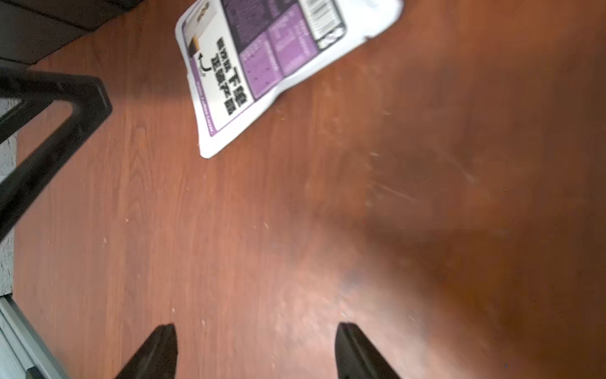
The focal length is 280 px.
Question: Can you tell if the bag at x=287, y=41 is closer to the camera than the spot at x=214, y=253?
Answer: yes

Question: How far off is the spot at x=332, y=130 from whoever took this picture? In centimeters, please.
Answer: 14

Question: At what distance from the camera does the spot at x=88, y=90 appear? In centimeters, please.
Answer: 11

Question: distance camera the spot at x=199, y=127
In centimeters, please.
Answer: 18

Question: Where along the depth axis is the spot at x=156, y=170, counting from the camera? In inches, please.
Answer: 8

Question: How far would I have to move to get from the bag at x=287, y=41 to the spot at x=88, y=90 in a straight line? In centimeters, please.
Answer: 10

